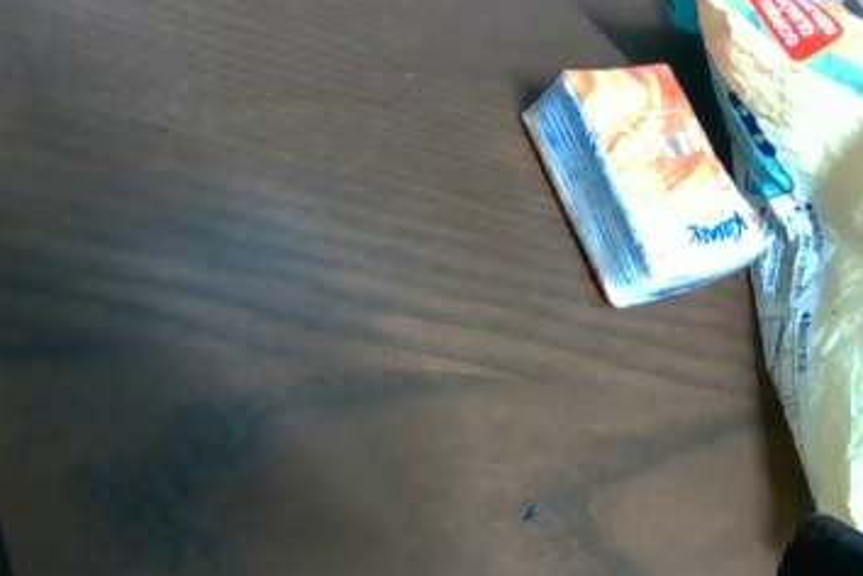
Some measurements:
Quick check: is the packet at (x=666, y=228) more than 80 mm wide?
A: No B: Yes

A

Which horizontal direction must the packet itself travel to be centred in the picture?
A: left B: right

A

